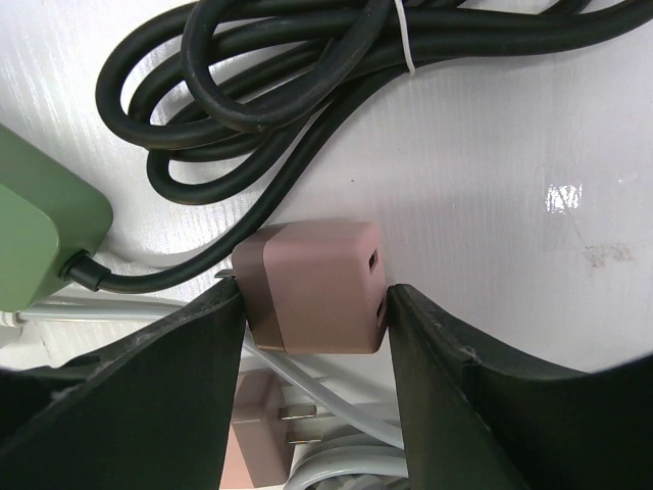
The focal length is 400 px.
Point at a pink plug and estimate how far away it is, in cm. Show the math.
Pixel: (311, 281)
Endpoints: (239, 286), (387, 286)
Size in the image = 387 - 239 = 148 px
Real size ~ 5.0 cm
Distance = focal length * real size / size in the image = 400 * 5.0 / 148 = 13.5 cm
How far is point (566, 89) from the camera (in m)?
0.131
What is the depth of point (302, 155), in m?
0.131
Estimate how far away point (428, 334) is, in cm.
9.4
